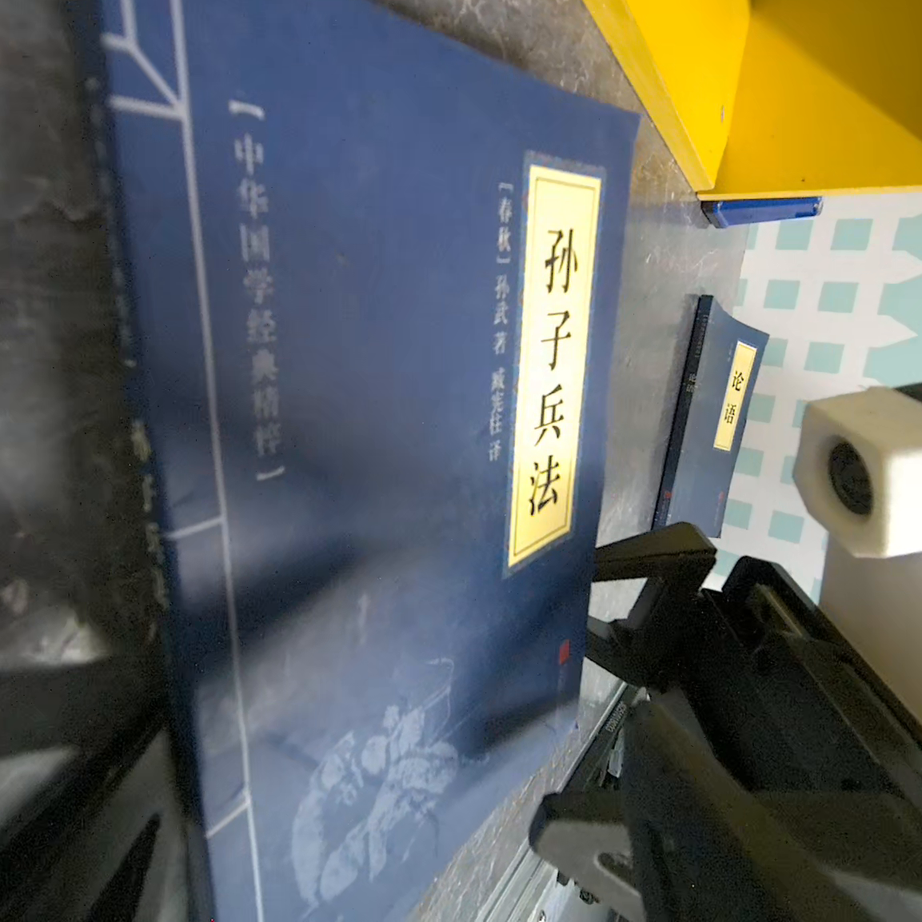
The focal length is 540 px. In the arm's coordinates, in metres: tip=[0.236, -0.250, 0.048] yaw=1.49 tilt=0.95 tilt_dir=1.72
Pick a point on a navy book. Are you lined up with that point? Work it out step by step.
Navy book: pixel (369, 204)
Where the gripper would land if lowered vertically: (344, 695)
Error right in the image ≈ 0.010 m
Error up in the image ≈ 0.083 m
Image right, in the arm's axes = (cos(yaw), sin(yaw)) = (cos(1.49), sin(1.49)) = (0.081, 0.997)
Image up, in the arm's axes = (-sin(yaw), cos(yaw)) = (-0.997, 0.081)
Move = error right × image right + error up × image up = 0.010 × (0.081, 0.997) + 0.083 × (-0.997, 0.081) = (-0.082, 0.017) m
New position = tip + move = (0.236, -0.250) + (-0.082, 0.017) = (0.154, -0.233) m
Length of the move = √((-0.082)² + 0.017²) = 0.084 m
Lined up (within 0.02 m)? 0.084 ≥ 0.02, so no
